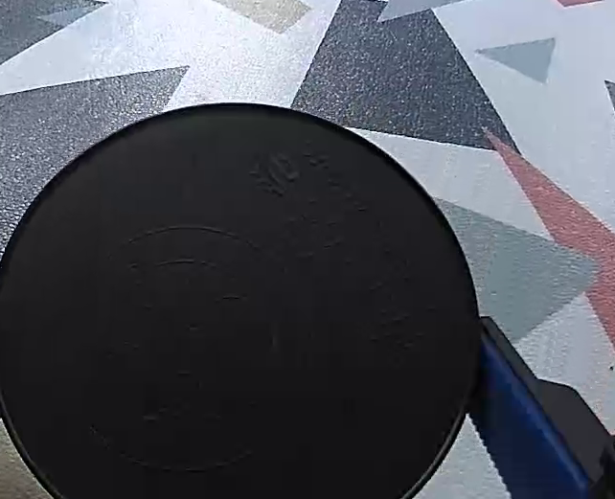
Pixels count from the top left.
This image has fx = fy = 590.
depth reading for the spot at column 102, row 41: 32.9 cm.
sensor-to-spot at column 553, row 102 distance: 30.7 cm.
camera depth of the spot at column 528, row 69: 32.8 cm.
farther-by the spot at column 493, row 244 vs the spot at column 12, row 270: 14.0 cm.
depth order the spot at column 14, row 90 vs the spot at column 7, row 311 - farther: The spot at column 14, row 90.
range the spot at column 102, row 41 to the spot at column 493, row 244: 25.4 cm.
